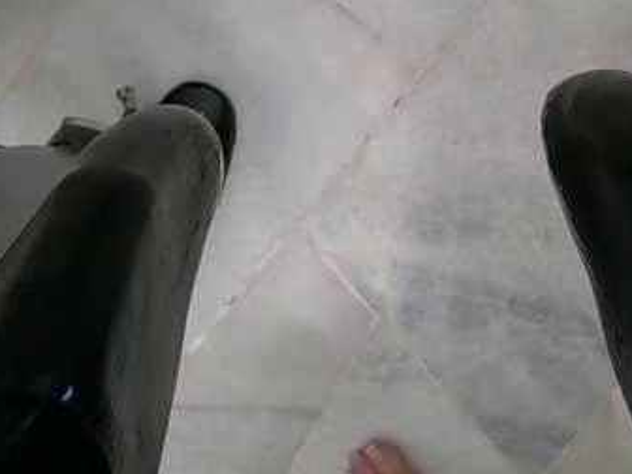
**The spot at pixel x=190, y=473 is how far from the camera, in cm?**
68.8 cm

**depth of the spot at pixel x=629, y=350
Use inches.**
3.3 in

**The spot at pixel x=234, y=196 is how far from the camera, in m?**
0.638 m

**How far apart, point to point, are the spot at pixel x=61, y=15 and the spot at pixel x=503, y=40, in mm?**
365 mm

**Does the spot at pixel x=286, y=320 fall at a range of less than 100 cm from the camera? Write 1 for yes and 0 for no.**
1

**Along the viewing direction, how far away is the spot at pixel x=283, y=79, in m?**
0.620 m

